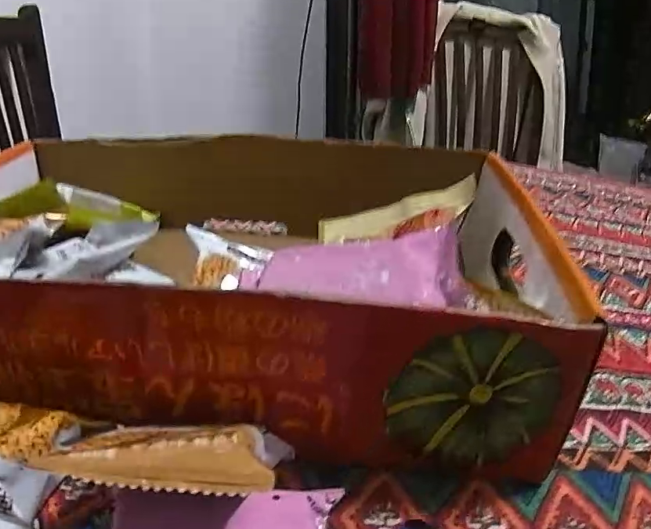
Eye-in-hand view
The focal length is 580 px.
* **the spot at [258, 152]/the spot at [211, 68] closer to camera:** The spot at [258, 152]
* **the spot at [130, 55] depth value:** 1.67 meters
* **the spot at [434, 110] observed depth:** 1.56 meters
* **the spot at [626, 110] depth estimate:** 3.30 meters
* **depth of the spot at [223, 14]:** 1.76 meters
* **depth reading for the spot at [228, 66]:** 1.83 meters
